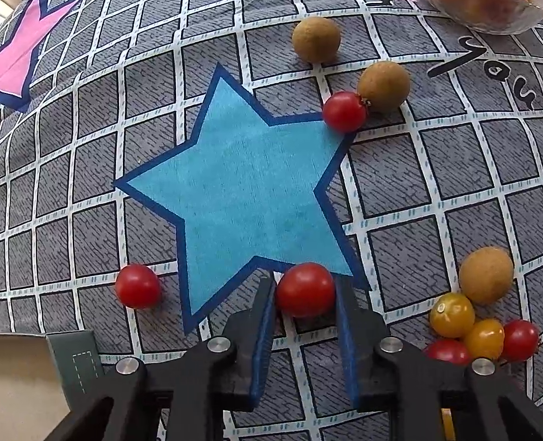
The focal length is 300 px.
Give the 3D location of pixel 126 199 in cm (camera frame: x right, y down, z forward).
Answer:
(-7.8, -1.0, 15.0)

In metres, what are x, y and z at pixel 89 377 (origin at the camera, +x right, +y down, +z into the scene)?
(-0.096, 0.080, 0.120)

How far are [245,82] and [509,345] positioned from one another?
0.19 meters

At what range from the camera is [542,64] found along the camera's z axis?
13.0cm

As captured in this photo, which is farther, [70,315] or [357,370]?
[70,315]

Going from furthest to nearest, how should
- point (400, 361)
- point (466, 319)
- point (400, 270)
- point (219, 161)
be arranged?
point (219, 161) → point (400, 270) → point (466, 319) → point (400, 361)

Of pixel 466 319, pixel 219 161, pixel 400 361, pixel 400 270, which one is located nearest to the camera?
pixel 400 361

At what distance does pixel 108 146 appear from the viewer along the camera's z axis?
15.8cm

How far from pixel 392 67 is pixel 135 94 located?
0.477 feet

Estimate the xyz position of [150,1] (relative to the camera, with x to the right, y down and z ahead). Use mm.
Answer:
(-103, -172, 182)

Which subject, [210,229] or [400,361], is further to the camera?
[210,229]

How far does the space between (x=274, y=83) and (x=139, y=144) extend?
81 millimetres

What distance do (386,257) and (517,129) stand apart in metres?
0.11

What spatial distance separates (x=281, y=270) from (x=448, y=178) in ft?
0.30

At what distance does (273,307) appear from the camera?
0.11 m

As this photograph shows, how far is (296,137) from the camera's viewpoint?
143 millimetres

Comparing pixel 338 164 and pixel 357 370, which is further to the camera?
pixel 338 164

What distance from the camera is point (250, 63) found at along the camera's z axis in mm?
155

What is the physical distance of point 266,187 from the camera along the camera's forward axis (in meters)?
0.14

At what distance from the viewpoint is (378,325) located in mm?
89

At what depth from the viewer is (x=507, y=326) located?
0.10 m

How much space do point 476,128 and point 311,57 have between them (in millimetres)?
97

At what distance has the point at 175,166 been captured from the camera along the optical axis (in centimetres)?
14.9
